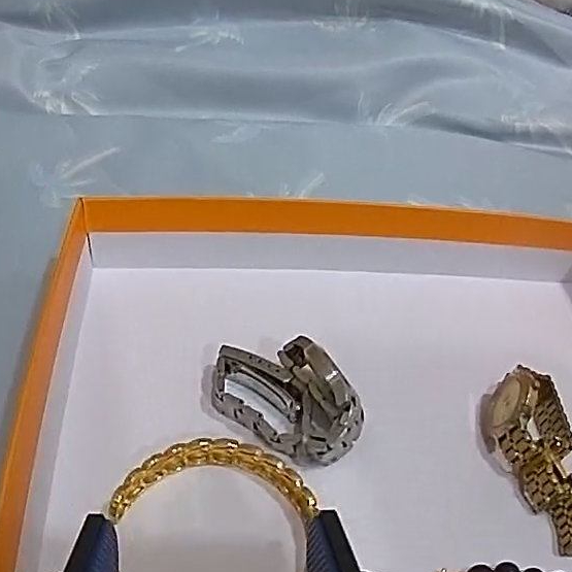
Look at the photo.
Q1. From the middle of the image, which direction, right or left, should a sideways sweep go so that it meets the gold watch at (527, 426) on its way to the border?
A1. right

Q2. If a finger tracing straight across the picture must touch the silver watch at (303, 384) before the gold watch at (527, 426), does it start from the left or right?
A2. left

